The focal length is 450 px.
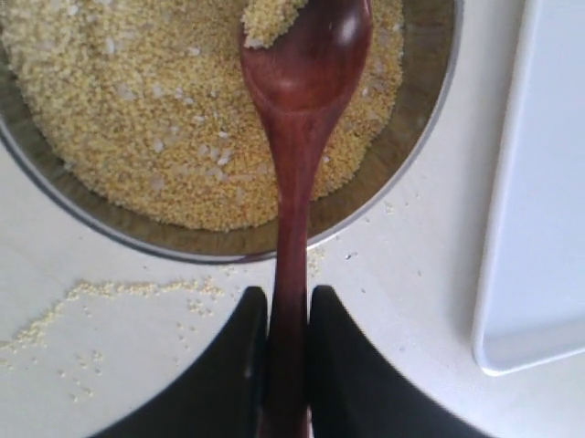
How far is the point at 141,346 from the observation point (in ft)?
0.68

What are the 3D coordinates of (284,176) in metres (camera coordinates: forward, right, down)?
(0.109, -0.002, -0.006)

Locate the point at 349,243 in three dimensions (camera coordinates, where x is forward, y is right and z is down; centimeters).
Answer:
(23.3, 3.0, 2.2)

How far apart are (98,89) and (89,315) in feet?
0.35

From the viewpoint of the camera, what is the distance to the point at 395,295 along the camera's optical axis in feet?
0.83

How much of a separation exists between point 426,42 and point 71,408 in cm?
21.1

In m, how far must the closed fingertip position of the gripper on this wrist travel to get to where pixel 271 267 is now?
0.10

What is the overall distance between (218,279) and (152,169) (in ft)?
0.28

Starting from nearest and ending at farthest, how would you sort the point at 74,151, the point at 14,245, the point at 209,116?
the point at 74,151 → the point at 209,116 → the point at 14,245

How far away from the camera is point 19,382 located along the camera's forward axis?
19.1 centimetres

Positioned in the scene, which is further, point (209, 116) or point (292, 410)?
point (209, 116)

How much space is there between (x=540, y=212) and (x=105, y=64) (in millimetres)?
256

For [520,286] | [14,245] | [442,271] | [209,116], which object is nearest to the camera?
[209,116]

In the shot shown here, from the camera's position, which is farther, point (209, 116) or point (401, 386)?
point (209, 116)

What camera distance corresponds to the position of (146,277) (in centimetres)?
19.8

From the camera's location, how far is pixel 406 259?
9.85 inches

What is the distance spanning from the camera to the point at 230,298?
0.22 m

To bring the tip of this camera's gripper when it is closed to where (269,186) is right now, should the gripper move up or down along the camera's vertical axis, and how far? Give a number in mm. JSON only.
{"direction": "up", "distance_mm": 37}

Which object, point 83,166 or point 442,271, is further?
point 442,271

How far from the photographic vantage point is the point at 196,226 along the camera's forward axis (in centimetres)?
14.9

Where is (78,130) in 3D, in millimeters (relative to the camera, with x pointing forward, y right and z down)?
(129, -60, -20)

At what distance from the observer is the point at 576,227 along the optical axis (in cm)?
29.4

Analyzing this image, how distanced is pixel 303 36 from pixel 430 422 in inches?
3.38

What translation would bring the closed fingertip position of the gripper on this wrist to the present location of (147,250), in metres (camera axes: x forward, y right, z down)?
(0.008, -0.040, -0.018)

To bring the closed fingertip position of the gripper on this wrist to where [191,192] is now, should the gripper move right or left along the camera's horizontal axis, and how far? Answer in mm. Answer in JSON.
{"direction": "left", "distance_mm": 32}

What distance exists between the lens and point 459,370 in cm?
29.2
